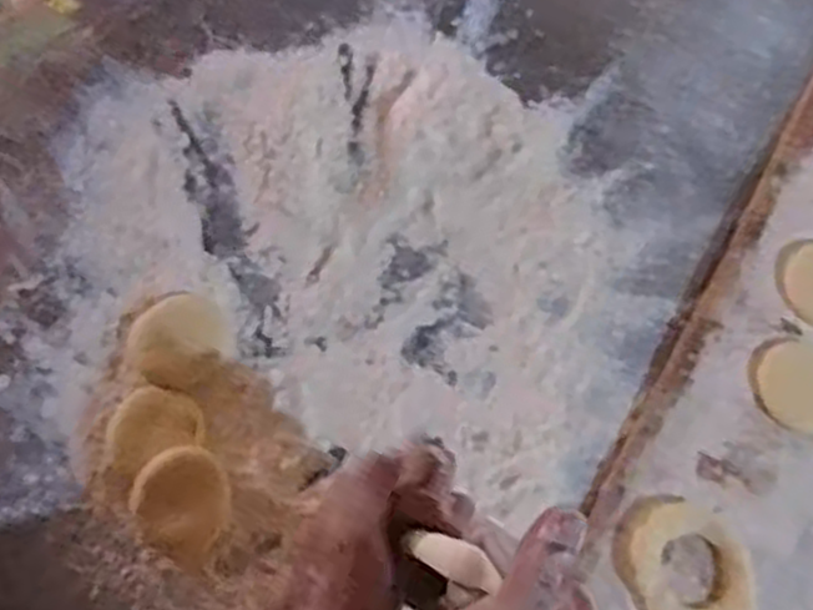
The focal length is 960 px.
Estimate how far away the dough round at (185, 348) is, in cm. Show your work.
Opposite edges: (123, 343), (233, 342)
Real size: about 6.2 cm
Apparent size = sqrt((233 - 123)^2 + (343 - 342)^2) = 110 px
Depth = focal length * real size / apparent size = 960 * 6.2 / 110 = 54.1 cm
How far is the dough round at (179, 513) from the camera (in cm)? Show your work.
Opposite edges: (186, 445), (186, 565)
Real size: about 6.4 cm
Apparent size = 565 - 445 = 120 px
Depth = focal length * real size / apparent size = 960 * 6.4 / 120 = 51.2 cm
